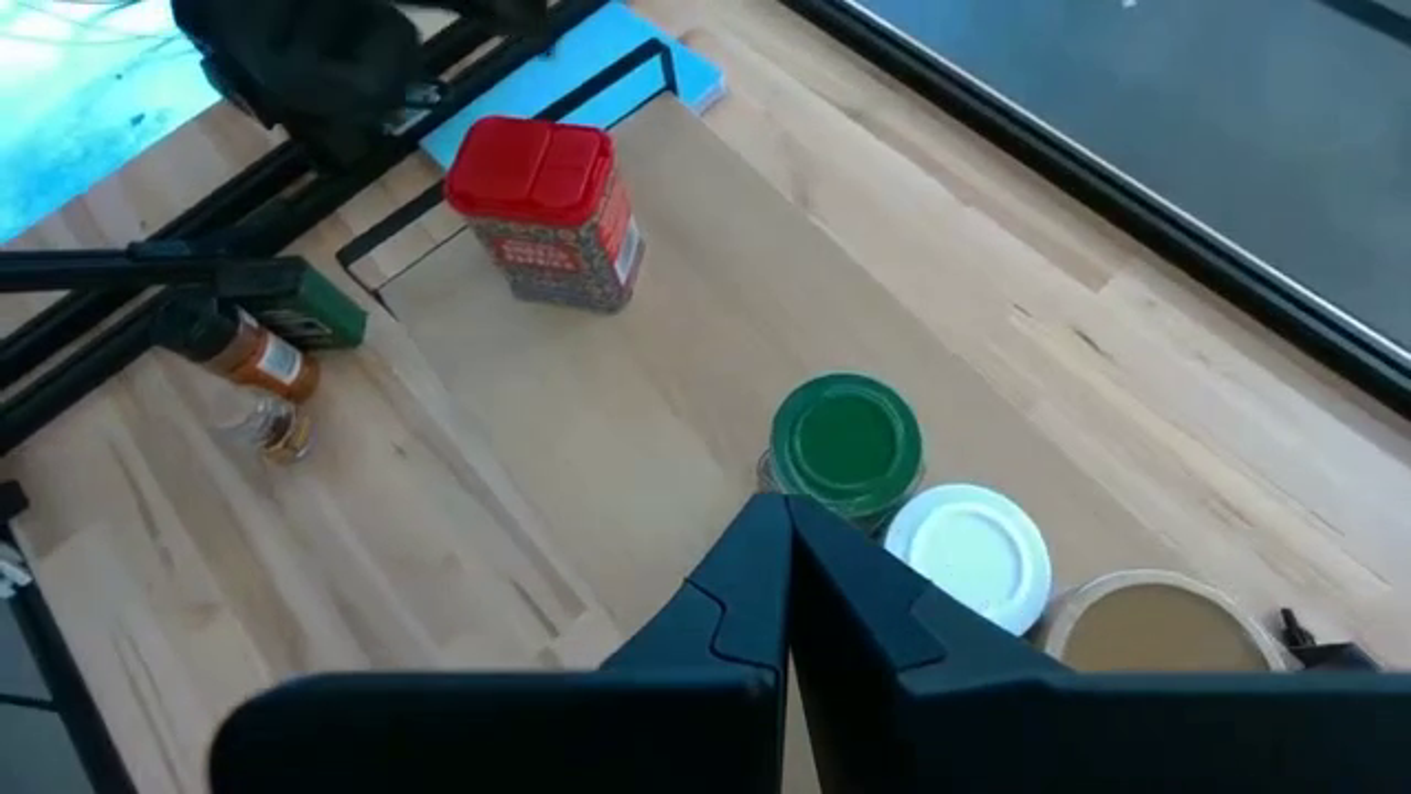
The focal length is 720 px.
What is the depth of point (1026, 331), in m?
0.489
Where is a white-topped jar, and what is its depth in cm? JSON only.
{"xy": [966, 559], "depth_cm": 19.5}
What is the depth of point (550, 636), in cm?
44.5
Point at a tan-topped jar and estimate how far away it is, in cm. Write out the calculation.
Position in the image: (1147, 629)
Opposite edges: (1046, 620), (1255, 620)
Apparent size = 1255 − 1046 = 209 px
Actual size ≈ 5.0 cm
Distance from the camera = focal length × actual size / apparent size = 720 × 5.0 / 209 = 17.2 cm
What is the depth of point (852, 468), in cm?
20.9
